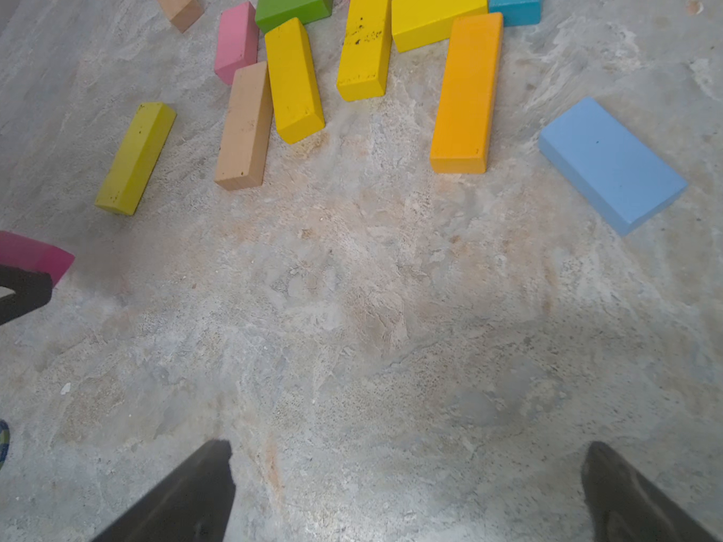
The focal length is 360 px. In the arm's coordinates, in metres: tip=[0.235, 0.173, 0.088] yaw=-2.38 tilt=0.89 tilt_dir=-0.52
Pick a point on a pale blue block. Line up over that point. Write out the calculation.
Pale blue block: at (614, 165)
Going straight down, the gripper lands at: (461, 434)
Offset right in the image ≈ 0.079 m
Offset up in the image ≈ 0.107 m
Image right, in the arm's axes = (cos(yaw), sin(yaw)) = (cos(-2.38), sin(-2.38)) = (-0.724, -0.690)
Image up, in the arm's axes = (-sin(yaw), cos(yaw)) = (0.690, -0.724)
Move = offset right · image right + offset up · image up = 0.079 · (-0.724, -0.690) + 0.107 · (0.690, -0.724) = (0.017, -0.132) m
Goal = tip + move = (0.235, 0.173) + (0.017, -0.132) = (0.252, 0.041) m
Length of the move = √(0.017² + (-0.132)²) = 0.133 m
Lined up to begin with (within 0.02 m)? 0.133 ≥ 0.02, so no
